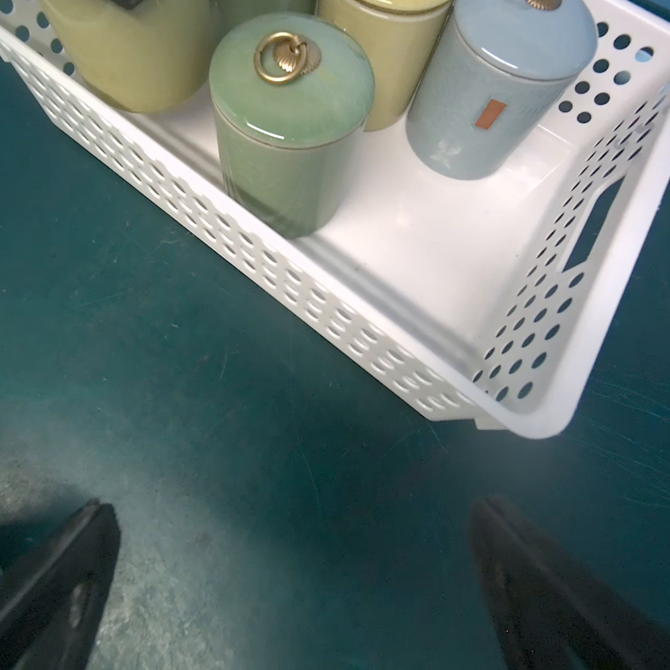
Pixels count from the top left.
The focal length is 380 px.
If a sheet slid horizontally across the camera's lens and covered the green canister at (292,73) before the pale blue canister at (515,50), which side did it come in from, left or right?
Left

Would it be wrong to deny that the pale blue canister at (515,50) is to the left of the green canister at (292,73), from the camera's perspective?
No

